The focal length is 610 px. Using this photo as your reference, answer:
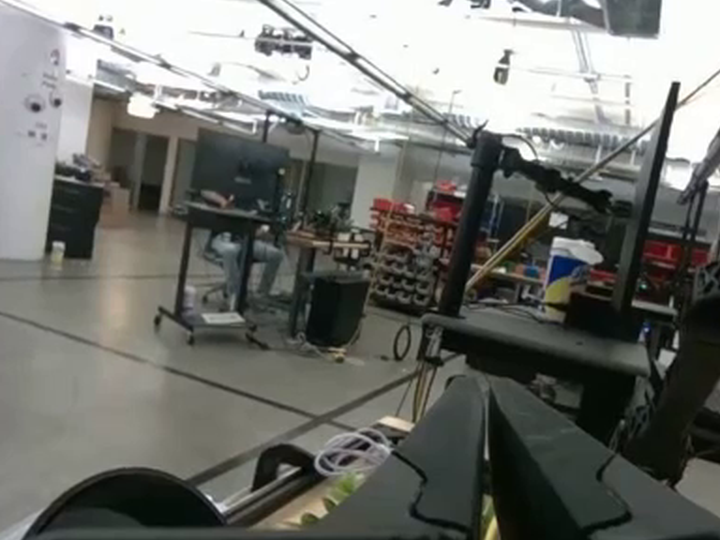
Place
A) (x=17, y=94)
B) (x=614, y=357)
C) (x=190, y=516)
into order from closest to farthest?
(x=190, y=516), (x=614, y=357), (x=17, y=94)

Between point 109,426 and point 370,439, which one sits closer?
point 370,439

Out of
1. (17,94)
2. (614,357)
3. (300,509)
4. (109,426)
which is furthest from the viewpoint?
(17,94)

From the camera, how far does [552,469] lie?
68 millimetres

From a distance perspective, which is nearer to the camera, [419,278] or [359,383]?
[359,383]

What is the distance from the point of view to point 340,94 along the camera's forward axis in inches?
203.44

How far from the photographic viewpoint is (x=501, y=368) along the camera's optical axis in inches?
45.33

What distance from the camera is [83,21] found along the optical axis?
16.623 ft

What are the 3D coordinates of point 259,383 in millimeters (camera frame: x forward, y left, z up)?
(3124, 498, -576)

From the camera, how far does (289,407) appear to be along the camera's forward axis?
9.408 ft

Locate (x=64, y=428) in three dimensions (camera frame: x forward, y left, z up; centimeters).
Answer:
(242.2, 111.8, -60.8)

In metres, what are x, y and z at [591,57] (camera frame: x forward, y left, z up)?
(4.377, -1.711, 1.573)

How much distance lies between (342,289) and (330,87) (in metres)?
2.050

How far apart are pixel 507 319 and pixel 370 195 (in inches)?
156.53

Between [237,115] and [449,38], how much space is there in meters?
1.892

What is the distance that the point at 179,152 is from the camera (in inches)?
214.25

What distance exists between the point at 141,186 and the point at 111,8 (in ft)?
4.705

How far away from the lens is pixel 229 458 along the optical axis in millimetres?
2316

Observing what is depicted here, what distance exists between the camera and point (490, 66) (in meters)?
4.771

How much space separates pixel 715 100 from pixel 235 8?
3709 millimetres

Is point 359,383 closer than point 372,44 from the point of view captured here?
Yes

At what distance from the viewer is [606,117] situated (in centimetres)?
463.1

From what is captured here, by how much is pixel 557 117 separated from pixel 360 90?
5.320 ft
